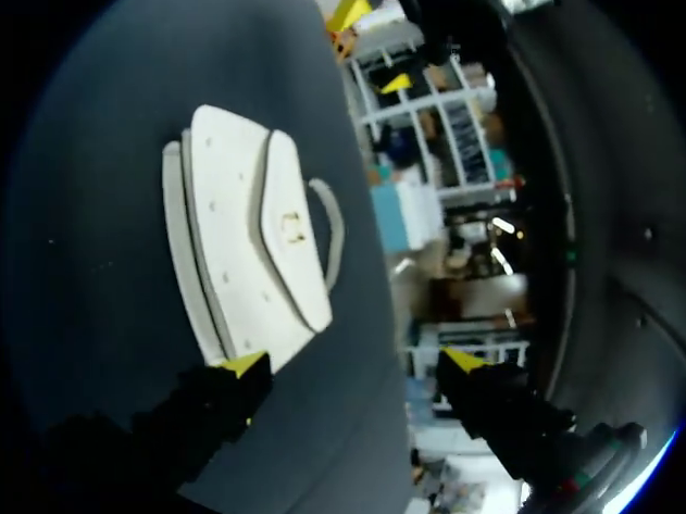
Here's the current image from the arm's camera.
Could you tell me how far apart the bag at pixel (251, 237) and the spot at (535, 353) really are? 4.00 m
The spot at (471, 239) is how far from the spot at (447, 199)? 0.97 m
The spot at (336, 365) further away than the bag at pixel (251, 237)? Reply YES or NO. YES
